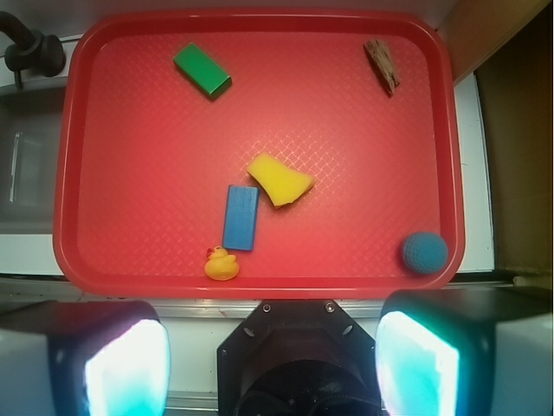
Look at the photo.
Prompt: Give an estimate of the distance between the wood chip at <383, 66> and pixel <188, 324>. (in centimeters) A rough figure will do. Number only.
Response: 35

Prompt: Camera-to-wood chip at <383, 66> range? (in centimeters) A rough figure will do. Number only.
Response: 30

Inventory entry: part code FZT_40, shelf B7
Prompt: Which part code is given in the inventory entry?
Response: FZT_40

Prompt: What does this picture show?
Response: A red tray seen from above holds a green block, a blue block, a yellow spongy-looking piece, a small toy duck, a textured blue ball and a brown piece of wood, with a sink and faucet at the left and dark gripper parts at the bottom.

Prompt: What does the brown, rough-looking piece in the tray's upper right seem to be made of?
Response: It seems to be made of wood or bark.

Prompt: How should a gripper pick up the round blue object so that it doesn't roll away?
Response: Close evenly on both sides

